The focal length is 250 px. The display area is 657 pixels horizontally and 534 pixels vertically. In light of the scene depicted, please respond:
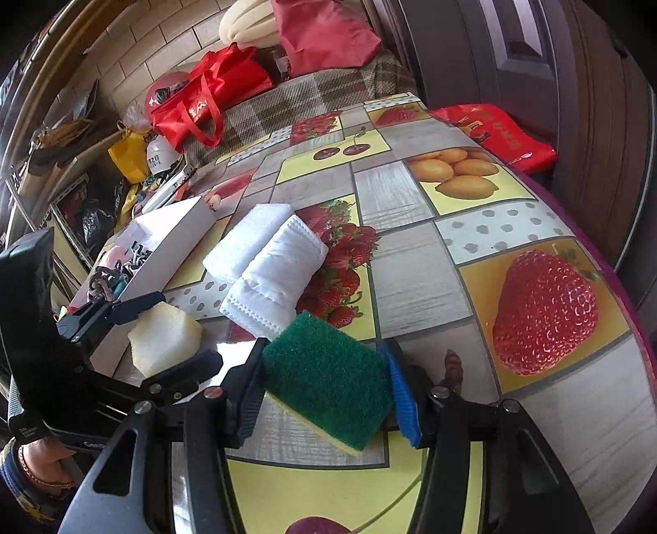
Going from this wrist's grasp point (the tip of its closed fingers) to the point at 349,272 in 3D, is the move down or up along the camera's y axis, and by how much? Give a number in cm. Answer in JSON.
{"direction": "up", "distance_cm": 4.1}

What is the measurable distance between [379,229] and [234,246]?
0.122 m

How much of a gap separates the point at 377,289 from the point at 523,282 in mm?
91

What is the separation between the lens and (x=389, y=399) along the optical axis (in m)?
0.089

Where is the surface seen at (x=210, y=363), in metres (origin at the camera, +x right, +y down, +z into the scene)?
(-0.066, 0.049, 0.129)

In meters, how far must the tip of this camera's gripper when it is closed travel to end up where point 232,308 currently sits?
0.061

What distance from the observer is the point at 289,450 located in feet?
0.341

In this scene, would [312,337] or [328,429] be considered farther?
[312,337]

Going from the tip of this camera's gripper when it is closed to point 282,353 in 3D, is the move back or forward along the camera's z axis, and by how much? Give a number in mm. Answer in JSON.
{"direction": "back", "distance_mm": 27}

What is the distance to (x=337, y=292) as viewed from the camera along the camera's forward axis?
16.2cm

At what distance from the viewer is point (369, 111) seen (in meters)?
0.402

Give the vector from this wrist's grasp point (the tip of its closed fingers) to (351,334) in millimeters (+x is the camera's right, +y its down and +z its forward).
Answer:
(13, -5, 9)

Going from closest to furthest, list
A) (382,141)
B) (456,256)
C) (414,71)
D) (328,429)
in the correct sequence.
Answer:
(328,429), (456,256), (382,141), (414,71)

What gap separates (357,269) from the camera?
170 mm

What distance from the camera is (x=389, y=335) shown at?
13.0 cm

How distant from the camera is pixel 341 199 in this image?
0.773ft

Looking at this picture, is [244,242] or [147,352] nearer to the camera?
[147,352]

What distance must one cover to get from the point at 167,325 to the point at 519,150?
633 millimetres

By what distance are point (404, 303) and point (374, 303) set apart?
0.72 inches

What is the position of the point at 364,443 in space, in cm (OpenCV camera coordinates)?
(1.4, 6.1, 7.9)

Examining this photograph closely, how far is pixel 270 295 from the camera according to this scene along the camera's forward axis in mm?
146

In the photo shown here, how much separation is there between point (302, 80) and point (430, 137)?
46.8cm

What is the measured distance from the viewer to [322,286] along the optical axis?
170 millimetres

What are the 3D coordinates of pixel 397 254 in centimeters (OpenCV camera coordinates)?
(4.8, -1.6, 16.4)

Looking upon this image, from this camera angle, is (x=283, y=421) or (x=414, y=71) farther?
(x=414, y=71)

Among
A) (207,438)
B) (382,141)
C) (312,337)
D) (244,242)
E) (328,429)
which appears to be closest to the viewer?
(207,438)

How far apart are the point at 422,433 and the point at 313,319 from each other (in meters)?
0.069
